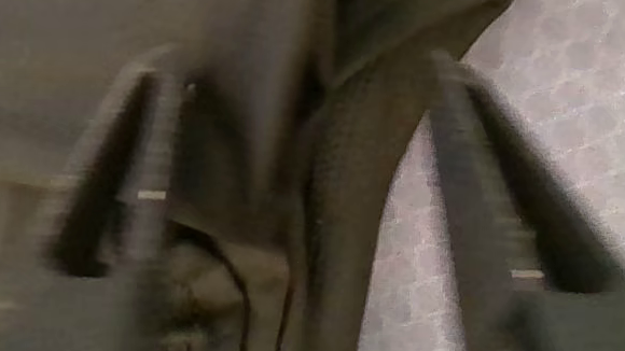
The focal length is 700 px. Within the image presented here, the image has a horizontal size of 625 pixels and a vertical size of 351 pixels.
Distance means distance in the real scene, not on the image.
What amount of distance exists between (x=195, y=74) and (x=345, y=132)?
0.029 meters

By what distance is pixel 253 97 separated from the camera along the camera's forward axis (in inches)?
4.72

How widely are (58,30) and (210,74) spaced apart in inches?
1.33

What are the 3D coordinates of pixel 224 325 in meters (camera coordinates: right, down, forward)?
(-0.016, 0.026, 0.127)

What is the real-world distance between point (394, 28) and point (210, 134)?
1.44 inches

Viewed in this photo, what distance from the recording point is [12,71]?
0.436ft

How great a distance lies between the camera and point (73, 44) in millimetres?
130

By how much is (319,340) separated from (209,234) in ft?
0.088

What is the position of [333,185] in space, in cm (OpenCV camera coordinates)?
(0.3, 0.1, 12.3)

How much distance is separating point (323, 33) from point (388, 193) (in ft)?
0.098

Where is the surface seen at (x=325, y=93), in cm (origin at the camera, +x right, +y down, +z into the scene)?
(0.2, -1.4, 12.0)

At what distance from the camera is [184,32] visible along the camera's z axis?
125 mm

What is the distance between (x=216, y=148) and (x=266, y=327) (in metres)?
0.032

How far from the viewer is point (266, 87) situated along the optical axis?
118mm

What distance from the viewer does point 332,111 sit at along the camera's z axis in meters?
0.122

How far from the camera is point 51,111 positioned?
132mm

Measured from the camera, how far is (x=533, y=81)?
0.150 meters

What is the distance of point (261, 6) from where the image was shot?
0.119 metres
